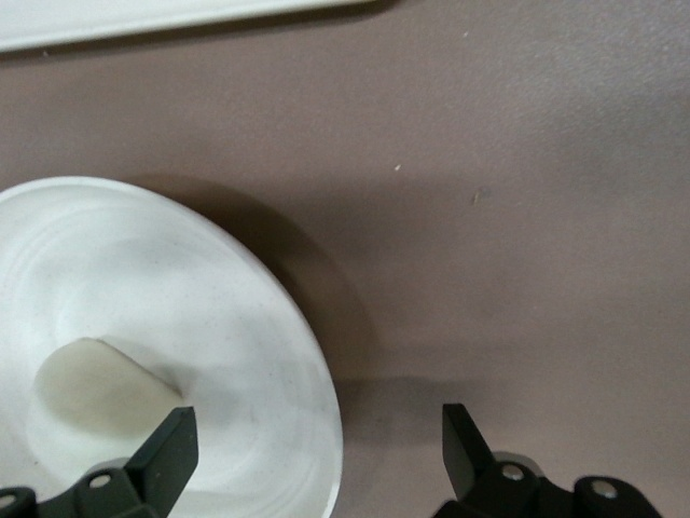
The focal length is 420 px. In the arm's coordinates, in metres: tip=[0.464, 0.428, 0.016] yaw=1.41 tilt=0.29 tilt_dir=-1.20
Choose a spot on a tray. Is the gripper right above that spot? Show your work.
Tray: pixel (163, 18)
Spot straight below the gripper: (321, 410)
Error right in the image ≈ -0.055 m
Error up in the image ≈ 0.144 m
Image right, in the arm's axes = (cos(yaw), sin(yaw)) = (cos(1.41), sin(1.41)) = (0.160, 0.987)
Image up, in the arm's axes = (-sin(yaw), cos(yaw)) = (-0.987, 0.160)
Move = error right × image right + error up × image up = -0.055 × (0.160, 0.987) + 0.144 × (-0.987, 0.160) = (-0.151, -0.031) m
New position = tip + move = (0.464, 0.428) + (-0.151, -0.031) = (0.313, 0.397) m
Distance to move = √((-0.151)² + (-0.031)²) = 0.154 m
Lined up (within 0.02 m)? 0.154 ≥ 0.02, so no
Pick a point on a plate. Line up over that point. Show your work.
Plate: pixel (216, 291)
Spot straight below the gripper: (321, 410)
Error right in the image ≈ -0.047 m
Error up in the image ≈ 0.043 m
Image right, in the arm's axes = (cos(yaw), sin(yaw)) = (cos(1.41), sin(1.41)) = (0.160, 0.987)
Image up, in the arm's axes = (-sin(yaw), cos(yaw)) = (-0.987, 0.160)
Move = error right × image right + error up × image up = -0.047 × (0.160, 0.987) + 0.043 × (-0.987, 0.160) = (-0.050, -0.040) m
New position = tip + move = (0.464, 0.428) + (-0.050, -0.040) = (0.414, 0.388) m
Distance to move = √((-0.050)² + (-0.040)²) = 0.064 m
Lined up already (within 0.02 m)? 0.064 ≥ 0.02, so no
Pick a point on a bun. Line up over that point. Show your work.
Bun: pixel (92, 387)
Spot straight below the gripper: (321, 410)
Error right in the image ≈ -0.114 m
Error up in the image ≈ -0.008 m, ignoring height (the point only appears above the landing spot because of the viewpoint)
Image right, in the arm's axes = (cos(yaw), sin(yaw)) = (cos(1.41), sin(1.41)) = (0.160, 0.987)
Image up, in the arm's axes = (-sin(yaw), cos(yaw)) = (-0.987, 0.160)
Move = error right × image right + error up × image up = -0.114 × (0.160, 0.987) + (-0.008) × (-0.987, 0.160) = (-0.010, -0.114) m
New position = tip + move = (0.464, 0.428) + (-0.010, -0.114) = (0.454, 0.314) m
Distance to move = √((-0.010)² + (-0.114)²) = 0.114 m
Lined up already (within 0.02 m)? 0.114 ≥ 0.02, so no
